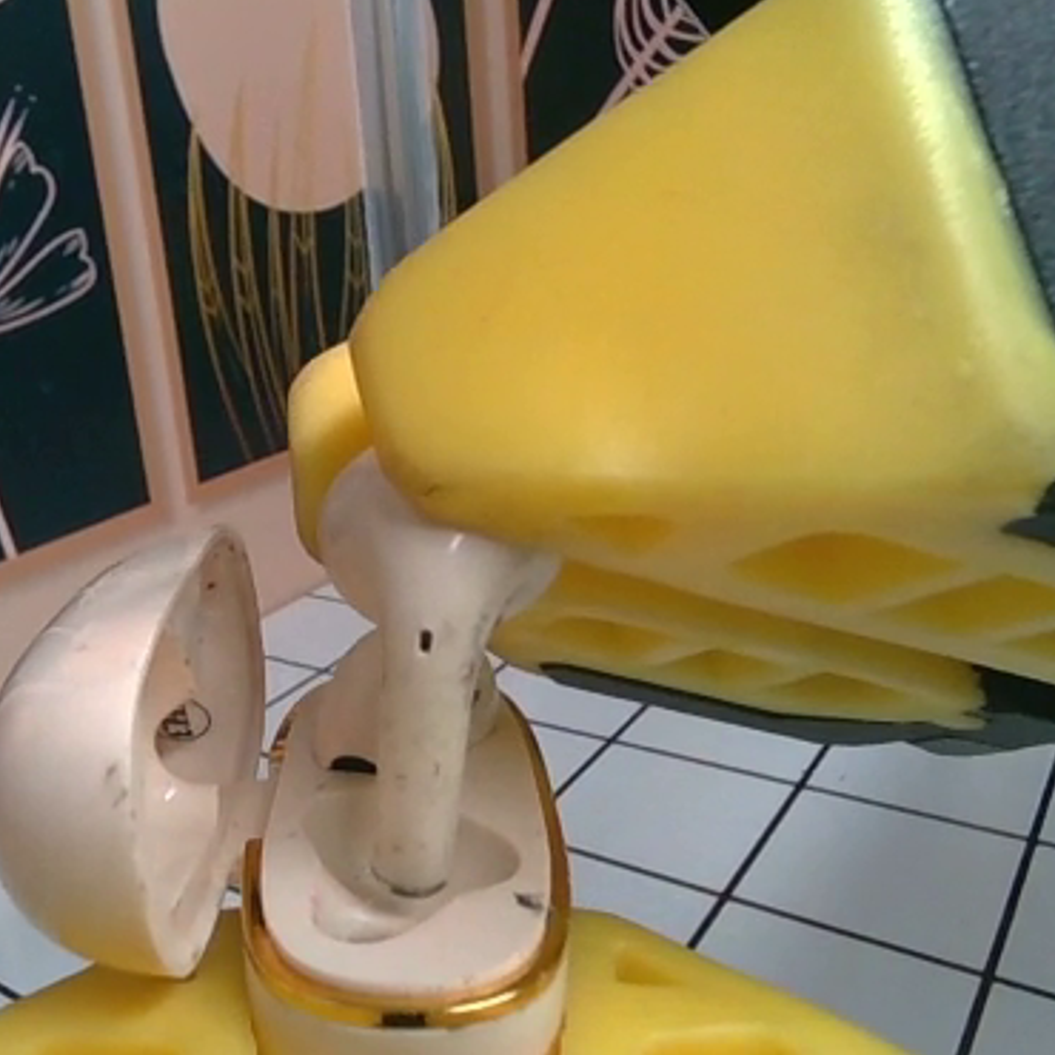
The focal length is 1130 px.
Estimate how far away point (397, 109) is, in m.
0.831
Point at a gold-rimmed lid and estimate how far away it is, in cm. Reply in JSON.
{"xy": [118, 751], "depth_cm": 6.7}
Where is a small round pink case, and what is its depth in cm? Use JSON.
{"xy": [394, 1036], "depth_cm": 6.5}
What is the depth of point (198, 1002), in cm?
7.3
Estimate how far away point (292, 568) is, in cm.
84.0
